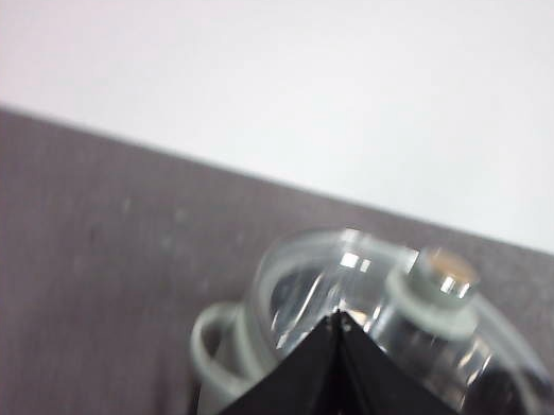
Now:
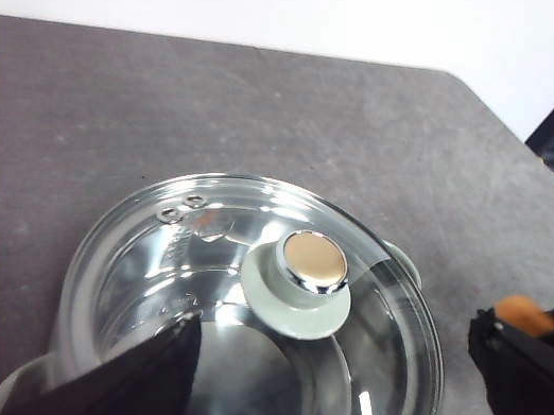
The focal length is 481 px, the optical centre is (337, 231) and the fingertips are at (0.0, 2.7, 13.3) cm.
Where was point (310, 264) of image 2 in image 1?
[449, 268]
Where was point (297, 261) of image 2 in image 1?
[438, 268]
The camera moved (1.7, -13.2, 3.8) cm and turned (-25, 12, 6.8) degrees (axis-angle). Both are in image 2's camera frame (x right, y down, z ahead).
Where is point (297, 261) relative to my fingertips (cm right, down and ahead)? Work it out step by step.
In image 1: (438, 268)
Lens distortion: small
With the camera's turn undone = (438, 268) rotated by (25, -12, -6.8) degrees = (328, 44)
Shift in y = 44 - 261 = -217 px
Pixels from centre = 44 - 231 = -187 px
Depth = (focal length · move down - pixels from centre · move ahead) / shift = (481 · (-13.2) - (-187) · 3.8) / (-217) = (-6349.2 - (-710.6)) / (-217) = -5638.6 / (-217) = 26.0 cm
Right of the camera = (x - centre x) · depth / focal length = (297 - 337) · 26.0 / 481 = -2.2 cm
Down from the camera = (y - centre y) · depth / focal length = (261 - 231) · 26.0 / 481 = 1.6 cm
Offset = (right, down, depth) - fingertips = (-2.2, 1.6, 26.0) - (0.0, 2.7, 13.3) = (-2.2, -1.1, 12.7) cm
Between the fingers? no
